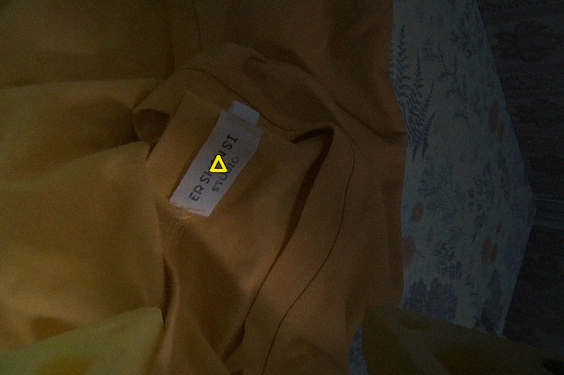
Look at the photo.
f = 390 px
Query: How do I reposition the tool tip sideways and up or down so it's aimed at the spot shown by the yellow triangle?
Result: The planar move that aligns the end effector with the spot shown by the yellow triangle is 15 mm to the left and 18 mm up.
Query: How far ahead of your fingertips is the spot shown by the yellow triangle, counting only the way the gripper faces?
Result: The approach-axis offset between the TCP and the spot shown by the yellow triangle is 56 mm.
